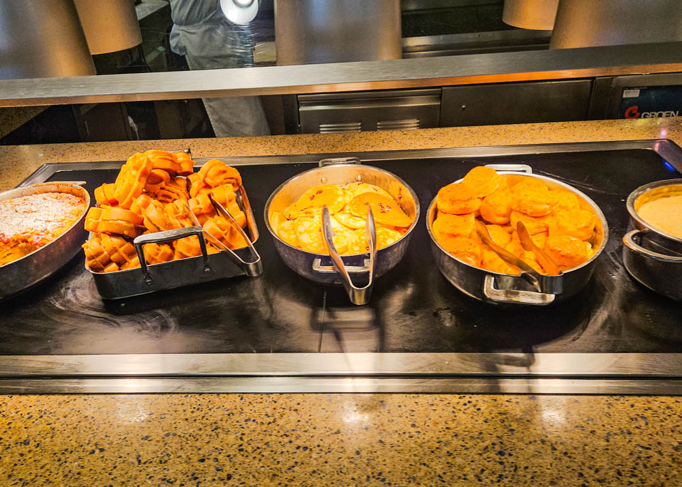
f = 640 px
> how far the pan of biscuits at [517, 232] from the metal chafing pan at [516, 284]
13.4 centimeters
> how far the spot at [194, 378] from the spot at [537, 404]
58.9 centimeters
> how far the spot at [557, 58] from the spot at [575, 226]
39.2 centimeters
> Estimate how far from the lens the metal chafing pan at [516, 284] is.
109.5 centimeters
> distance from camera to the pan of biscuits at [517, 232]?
119.2 centimeters
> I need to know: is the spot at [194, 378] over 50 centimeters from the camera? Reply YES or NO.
YES
